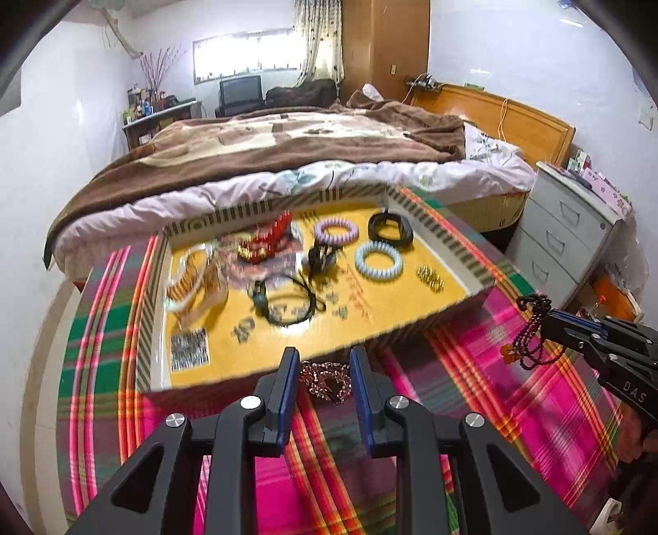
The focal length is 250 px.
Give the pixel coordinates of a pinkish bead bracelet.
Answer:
(325,381)

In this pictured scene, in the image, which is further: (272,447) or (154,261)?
(154,261)

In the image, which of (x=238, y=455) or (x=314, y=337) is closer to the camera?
(x=238, y=455)

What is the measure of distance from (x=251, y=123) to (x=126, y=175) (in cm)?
91.6

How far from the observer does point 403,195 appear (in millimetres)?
327

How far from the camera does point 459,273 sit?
0.26 metres

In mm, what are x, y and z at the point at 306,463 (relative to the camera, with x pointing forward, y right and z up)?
(140, -13, -117)

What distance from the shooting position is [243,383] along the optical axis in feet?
0.52

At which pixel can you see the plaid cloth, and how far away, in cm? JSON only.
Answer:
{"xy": [514, 391], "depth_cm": 16.6}

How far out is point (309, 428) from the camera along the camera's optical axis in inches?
6.21

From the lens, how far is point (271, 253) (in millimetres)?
275

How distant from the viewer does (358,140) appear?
0.87 meters

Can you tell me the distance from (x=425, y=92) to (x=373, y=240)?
2110mm

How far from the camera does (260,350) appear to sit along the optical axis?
19.7 centimetres

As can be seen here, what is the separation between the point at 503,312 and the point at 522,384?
8.7 cm

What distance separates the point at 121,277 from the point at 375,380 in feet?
1.13

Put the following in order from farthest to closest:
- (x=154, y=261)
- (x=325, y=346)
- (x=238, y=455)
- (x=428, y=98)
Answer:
(x=428, y=98) > (x=154, y=261) > (x=325, y=346) > (x=238, y=455)

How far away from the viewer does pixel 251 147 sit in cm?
77.1

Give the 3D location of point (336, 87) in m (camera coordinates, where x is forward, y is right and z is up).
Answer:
(1.988, 0.098, 2.049)
